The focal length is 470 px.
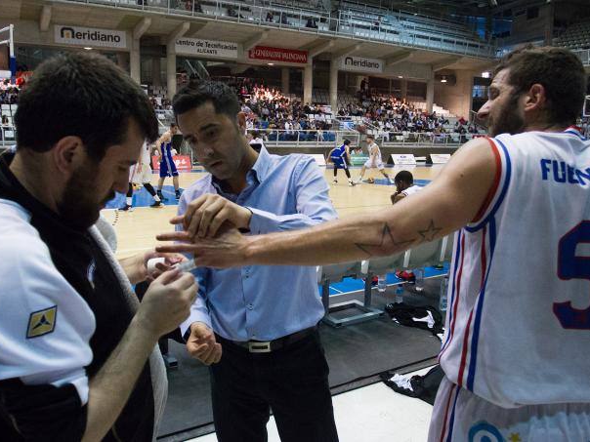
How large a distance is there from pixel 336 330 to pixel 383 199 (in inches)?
346

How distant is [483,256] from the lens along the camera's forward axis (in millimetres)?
1315

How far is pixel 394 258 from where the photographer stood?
529 centimetres

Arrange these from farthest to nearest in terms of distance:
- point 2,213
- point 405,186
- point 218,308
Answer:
point 405,186 → point 218,308 → point 2,213

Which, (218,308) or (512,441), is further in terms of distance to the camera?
(218,308)

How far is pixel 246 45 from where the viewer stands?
26.8m

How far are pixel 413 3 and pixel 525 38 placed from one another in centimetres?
896

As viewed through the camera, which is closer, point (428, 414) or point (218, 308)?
point (218, 308)

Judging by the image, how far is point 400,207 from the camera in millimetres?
1233

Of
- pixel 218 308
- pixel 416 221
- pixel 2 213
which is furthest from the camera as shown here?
pixel 218 308

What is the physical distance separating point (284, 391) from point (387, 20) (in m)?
35.8

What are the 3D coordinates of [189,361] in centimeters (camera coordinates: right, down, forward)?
(-95, 126, 418)

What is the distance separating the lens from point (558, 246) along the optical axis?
4.14 feet

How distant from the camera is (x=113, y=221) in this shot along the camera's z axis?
9.35 metres

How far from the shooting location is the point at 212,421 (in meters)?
3.22

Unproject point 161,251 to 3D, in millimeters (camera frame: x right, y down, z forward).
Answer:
(-380, 86, 1328)

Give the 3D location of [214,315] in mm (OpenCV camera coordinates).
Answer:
(-381, 448, 2209)

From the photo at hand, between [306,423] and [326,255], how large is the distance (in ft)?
3.77

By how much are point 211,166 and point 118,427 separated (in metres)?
1.17

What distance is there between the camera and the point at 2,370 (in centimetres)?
89

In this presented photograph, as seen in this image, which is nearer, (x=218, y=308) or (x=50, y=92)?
(x=50, y=92)

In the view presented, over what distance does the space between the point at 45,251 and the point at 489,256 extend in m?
1.11

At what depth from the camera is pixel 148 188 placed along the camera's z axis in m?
11.1
